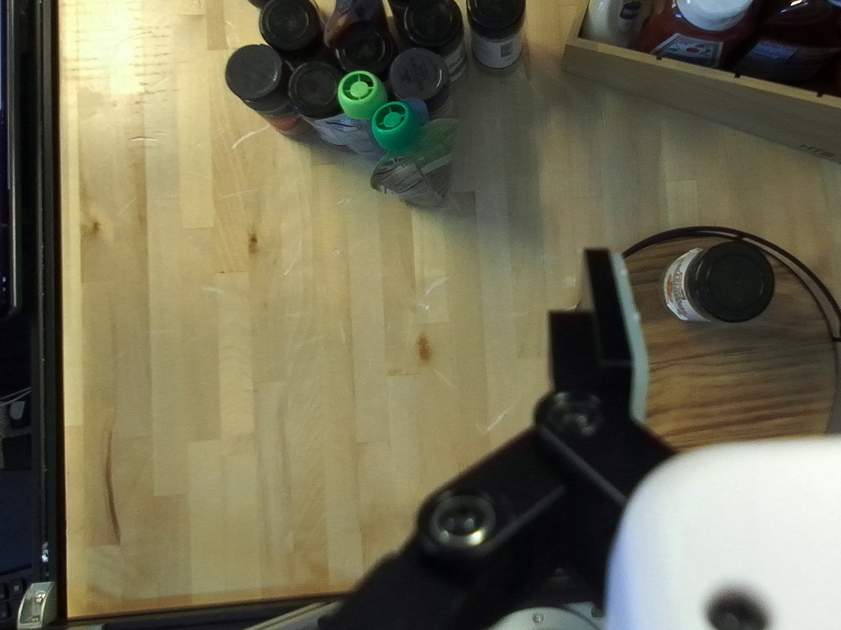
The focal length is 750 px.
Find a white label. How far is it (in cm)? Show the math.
Location: (696, 51)
Edge pixels: (659, 44), (721, 55)
Size in the image = √((721 - 659)² + (55 - 44)²) = 63 px
Physical size ≈ 4.9 cm
Distance from the camera = focal length · physical size / size in the image = 750 · 4.9 / 63 = 58.3 cm
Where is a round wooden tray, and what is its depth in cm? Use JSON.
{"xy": [743, 384], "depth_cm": 62.0}
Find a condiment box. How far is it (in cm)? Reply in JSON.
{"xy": [823, 125], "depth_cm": 59.2}
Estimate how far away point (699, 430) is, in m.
0.614
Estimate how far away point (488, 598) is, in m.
0.094
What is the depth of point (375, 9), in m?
0.564
